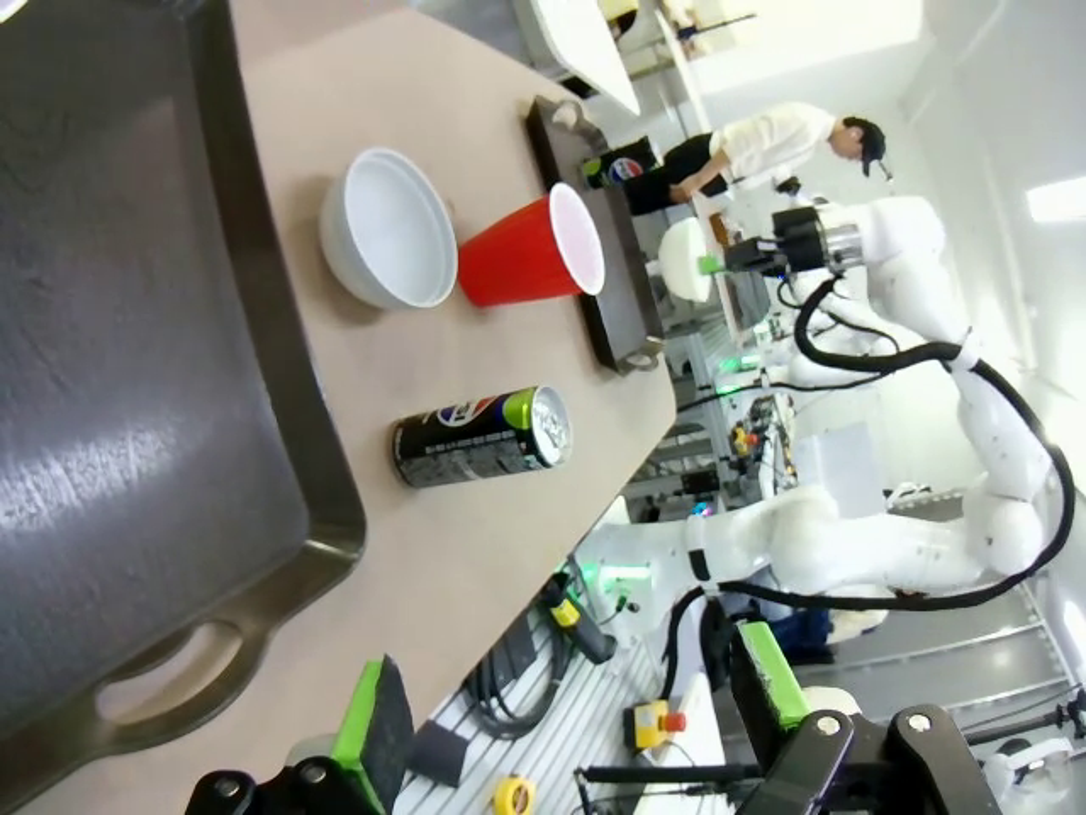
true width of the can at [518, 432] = 0.050 meters
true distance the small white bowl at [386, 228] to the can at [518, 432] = 0.194 meters
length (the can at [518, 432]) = 0.126 meters
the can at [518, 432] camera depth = 0.374 meters
